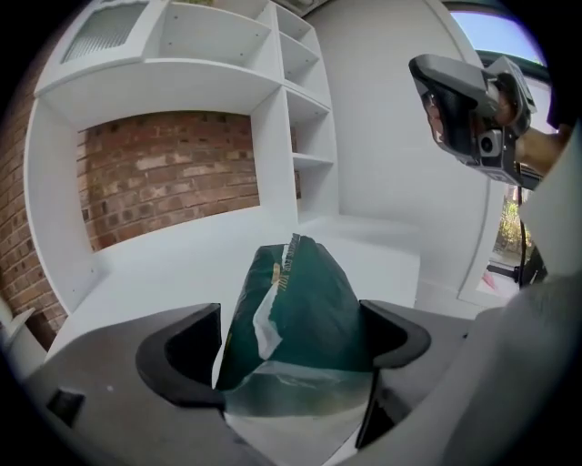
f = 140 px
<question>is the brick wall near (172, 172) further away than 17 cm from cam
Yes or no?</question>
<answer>yes</answer>
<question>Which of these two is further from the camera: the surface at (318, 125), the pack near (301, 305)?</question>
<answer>the surface at (318, 125)</answer>
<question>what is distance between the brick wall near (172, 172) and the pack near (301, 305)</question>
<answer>64.1 cm</answer>
